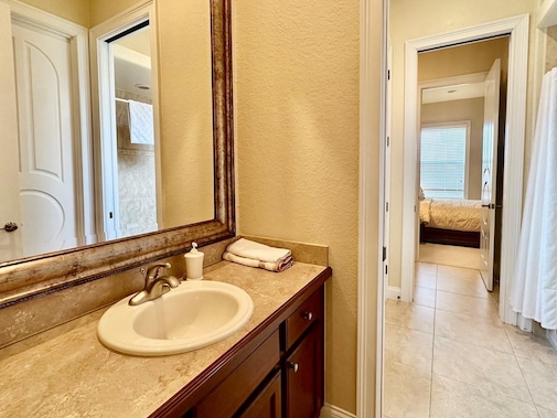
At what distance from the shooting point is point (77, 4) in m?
0.90

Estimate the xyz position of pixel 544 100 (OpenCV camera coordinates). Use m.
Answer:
(1.84, -0.76, 2.02)

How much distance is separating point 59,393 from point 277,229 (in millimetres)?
1029

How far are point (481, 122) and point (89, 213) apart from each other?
717cm

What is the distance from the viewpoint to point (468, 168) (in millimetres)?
6276

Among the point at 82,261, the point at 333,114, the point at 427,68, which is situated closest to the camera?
the point at 82,261

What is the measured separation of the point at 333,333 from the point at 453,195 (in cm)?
637

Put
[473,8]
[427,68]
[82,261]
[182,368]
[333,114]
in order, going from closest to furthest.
[182,368] < [82,261] < [333,114] < [473,8] < [427,68]

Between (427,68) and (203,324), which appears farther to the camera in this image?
(427,68)

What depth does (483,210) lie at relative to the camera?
3.37 metres

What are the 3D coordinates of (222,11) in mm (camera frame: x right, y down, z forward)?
(-290, -1013, 1402)

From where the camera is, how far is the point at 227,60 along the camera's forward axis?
1.44 metres

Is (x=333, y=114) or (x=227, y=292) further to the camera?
(x=333, y=114)

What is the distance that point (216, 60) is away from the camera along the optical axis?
1390 mm

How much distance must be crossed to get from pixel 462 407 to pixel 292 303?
4.20 ft

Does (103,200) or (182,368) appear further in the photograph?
(103,200)

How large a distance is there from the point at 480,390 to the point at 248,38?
233cm

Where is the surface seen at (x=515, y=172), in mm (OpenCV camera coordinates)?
(1851, -296, 2309)

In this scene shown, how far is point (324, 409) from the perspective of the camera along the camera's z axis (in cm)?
148

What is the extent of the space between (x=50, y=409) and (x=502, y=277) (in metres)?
2.95

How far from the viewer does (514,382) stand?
1.81 m

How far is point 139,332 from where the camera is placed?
3.07 feet

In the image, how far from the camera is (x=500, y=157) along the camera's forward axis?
3408mm
